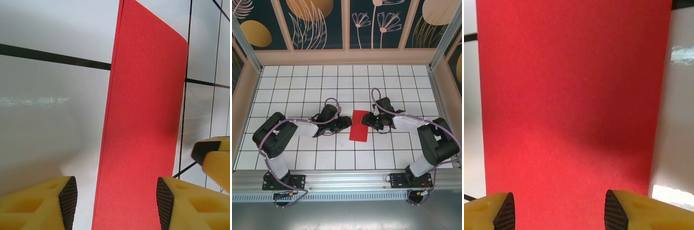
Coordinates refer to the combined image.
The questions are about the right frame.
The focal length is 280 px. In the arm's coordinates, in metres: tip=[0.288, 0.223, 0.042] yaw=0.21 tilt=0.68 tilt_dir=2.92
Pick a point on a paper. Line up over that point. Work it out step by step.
Paper: pixel (572, 70)
Where the gripper would land: (603, 172)
Offset right in the picture ≈ -0.015 m
Offset up in the picture ≈ 0.042 m
Picture right, in the arm's axes = (cos(yaw), sin(yaw)) = (cos(0.21), sin(0.21)) = (0.978, 0.208)
Picture up, in the arm's axes = (-sin(yaw), cos(yaw)) = (-0.208, 0.978)
Move = offset right · picture right + offset up · picture up = -0.015 · (0.978, 0.208) + 0.042 · (-0.208, 0.978) = (-0.023, 0.038) m
Target = tip + move = (0.288, 0.223) + (-0.023, 0.038) = (0.265, 0.261) m
Length of the move = √((-0.023)² + 0.038²) = 0.044 m
Lined up to begin with (within 0.02 m)? 0.044 ≥ 0.02, so no
